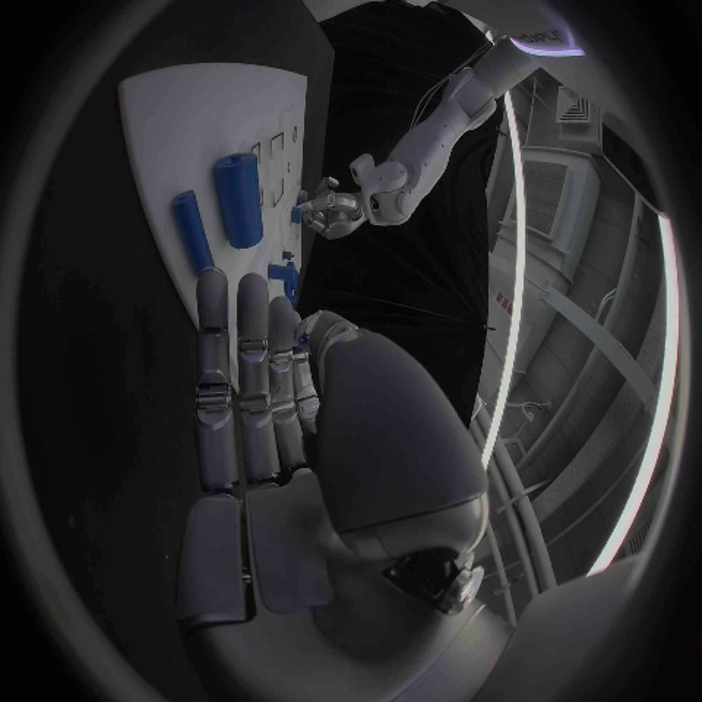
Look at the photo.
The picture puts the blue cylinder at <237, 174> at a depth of 10.7 cm.
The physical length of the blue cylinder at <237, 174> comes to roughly 6.2 cm.
